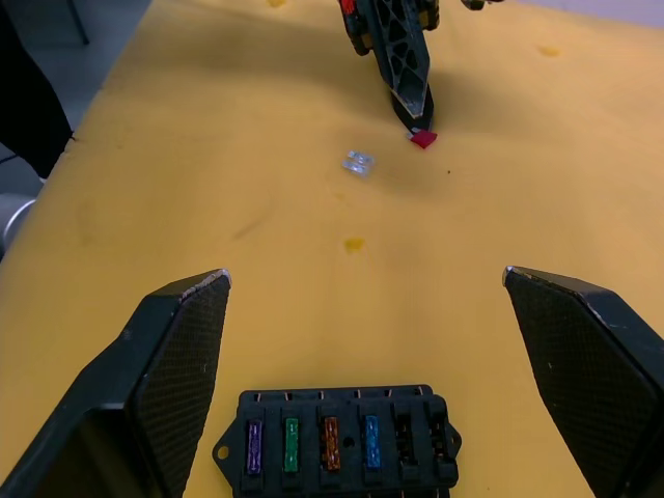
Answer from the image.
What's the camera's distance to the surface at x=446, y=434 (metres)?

Approximately 0.166 metres

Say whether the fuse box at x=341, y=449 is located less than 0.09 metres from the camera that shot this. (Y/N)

N

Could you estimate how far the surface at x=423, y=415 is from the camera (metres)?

Approximately 0.170 metres

